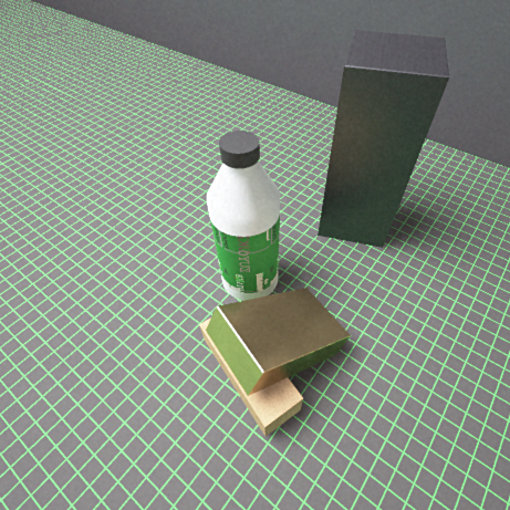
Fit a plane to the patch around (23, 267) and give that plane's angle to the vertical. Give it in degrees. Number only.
90
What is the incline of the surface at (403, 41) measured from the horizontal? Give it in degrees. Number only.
0
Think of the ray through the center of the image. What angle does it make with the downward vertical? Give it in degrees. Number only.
40
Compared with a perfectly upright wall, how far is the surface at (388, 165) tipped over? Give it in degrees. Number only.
0
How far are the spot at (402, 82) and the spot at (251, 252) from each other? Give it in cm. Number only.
18.2
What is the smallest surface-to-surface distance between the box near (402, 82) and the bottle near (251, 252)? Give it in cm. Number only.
7.1
